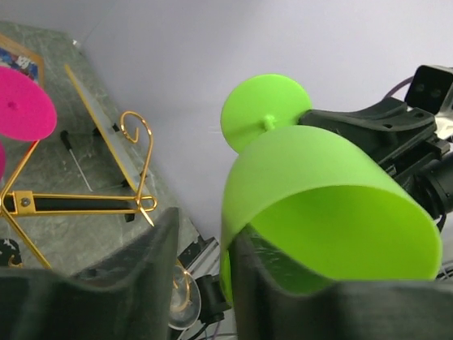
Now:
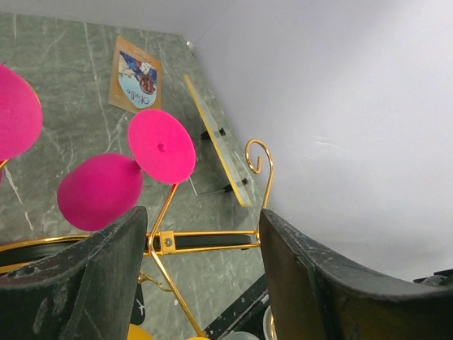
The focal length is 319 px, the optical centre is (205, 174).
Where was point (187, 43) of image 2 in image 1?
[74, 42]
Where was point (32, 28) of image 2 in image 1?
out of view
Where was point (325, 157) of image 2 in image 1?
[218, 145]
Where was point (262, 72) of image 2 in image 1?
[152, 68]
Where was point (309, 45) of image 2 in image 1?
[192, 41]
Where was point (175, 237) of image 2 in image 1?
[36, 198]
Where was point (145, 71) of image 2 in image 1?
[23, 66]
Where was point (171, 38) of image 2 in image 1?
[54, 35]
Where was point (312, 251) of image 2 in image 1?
on the gripper
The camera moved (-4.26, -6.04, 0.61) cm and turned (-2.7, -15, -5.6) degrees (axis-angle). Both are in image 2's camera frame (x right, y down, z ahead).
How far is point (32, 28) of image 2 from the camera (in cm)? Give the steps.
Same point in image 1: out of view, so can't triangulate
Depth ≈ 61.9 cm
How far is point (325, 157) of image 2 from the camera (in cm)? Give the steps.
Same point in image 1: (218, 145)
Lens distortion: small
Corrected for the turn = (218, 145) rotated by (2.7, 15, 5.6) degrees = (309, 134)
Disparity in y = 134 - 157 = -23 px
Pixels from centre = 134 - 174 = -40 px
Depth = (focal length * move down - pixels from centre * move ahead) / disparity = (319 * (-6.04) - (-40) * 0.61) / (-23) = (-1926.76 - (-24.4)) / (-23) = -1902.36 / (-23) = 82.7 cm
